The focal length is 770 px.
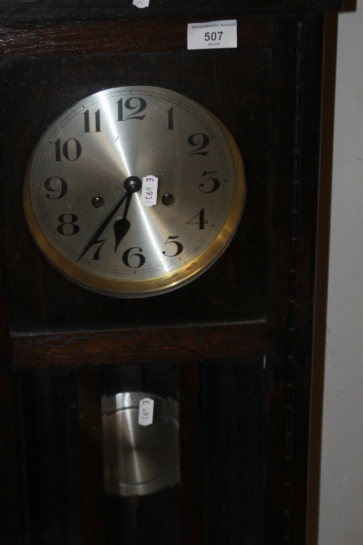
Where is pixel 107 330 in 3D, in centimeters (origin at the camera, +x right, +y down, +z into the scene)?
(-10, 8, 101)

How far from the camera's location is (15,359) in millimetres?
1005

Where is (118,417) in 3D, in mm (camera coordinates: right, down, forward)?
(-89, 205, 1083)

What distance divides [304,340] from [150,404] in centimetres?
23

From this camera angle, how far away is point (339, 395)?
142cm

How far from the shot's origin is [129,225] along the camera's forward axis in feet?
3.29

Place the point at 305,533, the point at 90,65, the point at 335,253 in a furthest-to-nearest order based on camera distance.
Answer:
the point at 335,253 > the point at 305,533 > the point at 90,65

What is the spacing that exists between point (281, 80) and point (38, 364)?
1.57ft

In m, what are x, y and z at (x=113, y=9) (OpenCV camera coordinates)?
(-0.08, -0.31, 0.91)

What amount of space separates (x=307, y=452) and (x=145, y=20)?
2.05 ft

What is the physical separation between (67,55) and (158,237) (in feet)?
0.84

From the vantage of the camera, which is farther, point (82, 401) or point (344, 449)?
point (344, 449)

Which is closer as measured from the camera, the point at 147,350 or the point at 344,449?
the point at 147,350

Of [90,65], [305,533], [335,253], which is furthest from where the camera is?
[335,253]

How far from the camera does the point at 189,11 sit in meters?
0.92

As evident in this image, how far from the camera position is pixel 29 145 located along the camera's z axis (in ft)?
3.11

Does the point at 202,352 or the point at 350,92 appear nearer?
the point at 202,352

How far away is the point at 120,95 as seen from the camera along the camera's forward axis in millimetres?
951

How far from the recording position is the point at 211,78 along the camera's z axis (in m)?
0.95

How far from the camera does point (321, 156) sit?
1.29m

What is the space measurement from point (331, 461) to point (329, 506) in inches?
3.7

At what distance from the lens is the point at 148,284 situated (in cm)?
102

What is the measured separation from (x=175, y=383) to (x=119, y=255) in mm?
200
